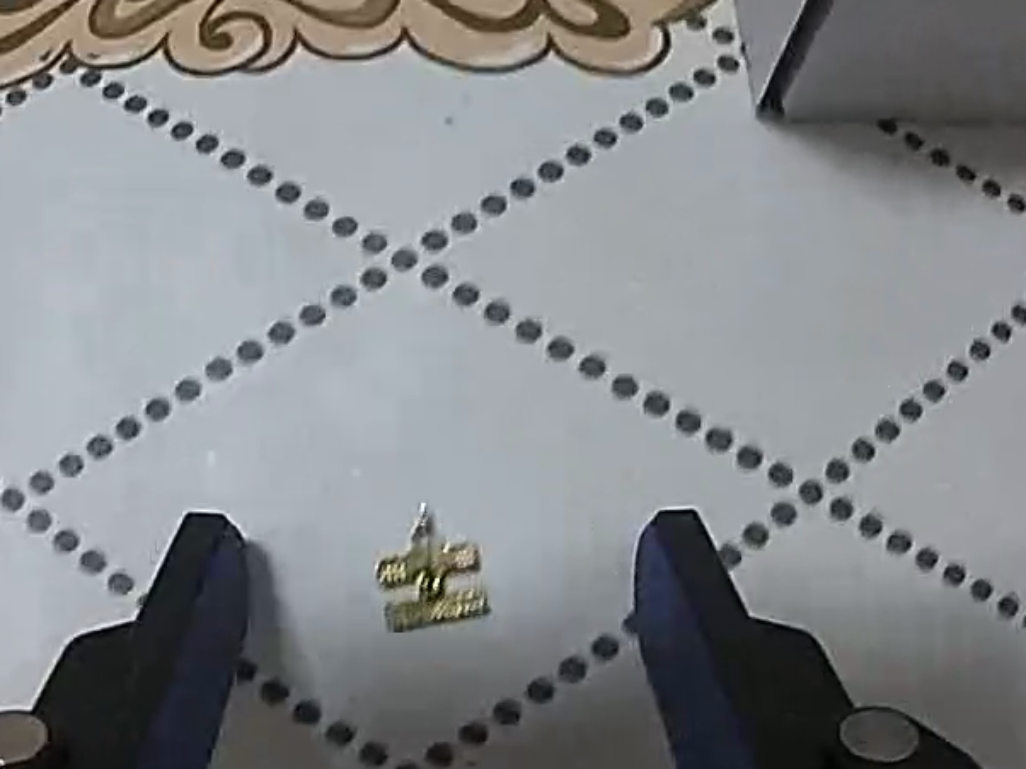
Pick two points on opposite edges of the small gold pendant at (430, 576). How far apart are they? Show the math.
Physical span ≈ 1.4 cm
Edges: (418, 515), (440, 623)
Apparent span = √((440 - 418)² + (623 - 515)²) = 110 px
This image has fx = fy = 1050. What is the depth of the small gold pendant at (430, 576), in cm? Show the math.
Depth = focal length × physical span / apparent span = 1050 × 1.4 / 110 = 13.4 cm
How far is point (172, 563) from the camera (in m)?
0.111
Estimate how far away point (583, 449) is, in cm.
13.1
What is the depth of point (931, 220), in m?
0.142
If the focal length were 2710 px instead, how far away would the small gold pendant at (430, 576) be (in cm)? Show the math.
Depth = focal length × physical span / apparent span = 2710 × 1.4 / 110 = 34.5 cm
